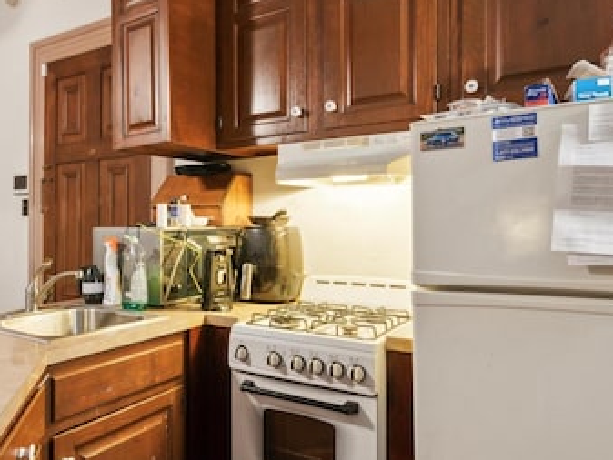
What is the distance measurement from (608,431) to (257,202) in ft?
5.10

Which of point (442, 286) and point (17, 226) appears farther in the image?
point (17, 226)

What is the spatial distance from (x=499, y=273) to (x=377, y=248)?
89cm

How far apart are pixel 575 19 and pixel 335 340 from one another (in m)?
1.10

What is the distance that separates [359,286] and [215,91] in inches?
38.5

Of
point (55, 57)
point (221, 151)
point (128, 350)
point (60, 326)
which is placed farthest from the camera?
point (55, 57)

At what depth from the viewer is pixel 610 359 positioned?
1.18 meters

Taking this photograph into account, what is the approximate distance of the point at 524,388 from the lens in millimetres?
1242

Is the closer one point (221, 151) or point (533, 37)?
point (533, 37)

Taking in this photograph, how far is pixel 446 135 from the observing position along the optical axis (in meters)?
1.33

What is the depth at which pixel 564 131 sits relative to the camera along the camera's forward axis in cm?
121

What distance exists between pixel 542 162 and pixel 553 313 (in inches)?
12.8

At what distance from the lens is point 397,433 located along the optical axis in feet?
4.89

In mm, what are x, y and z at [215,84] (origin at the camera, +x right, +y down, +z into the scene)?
(-387, -605, 2111)

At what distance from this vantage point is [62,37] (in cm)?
273

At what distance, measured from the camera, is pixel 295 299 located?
7.15 ft

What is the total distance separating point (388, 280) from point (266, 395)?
0.66 meters

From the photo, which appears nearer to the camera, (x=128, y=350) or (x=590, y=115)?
(x=590, y=115)

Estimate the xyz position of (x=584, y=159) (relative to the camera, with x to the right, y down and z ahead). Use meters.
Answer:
(0.56, -0.15, 1.18)

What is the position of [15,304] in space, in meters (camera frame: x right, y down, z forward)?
(-1.81, 0.47, 2.94)

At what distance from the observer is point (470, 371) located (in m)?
1.29

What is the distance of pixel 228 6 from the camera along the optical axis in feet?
6.84

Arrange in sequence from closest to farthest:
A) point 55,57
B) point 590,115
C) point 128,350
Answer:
point 590,115, point 128,350, point 55,57
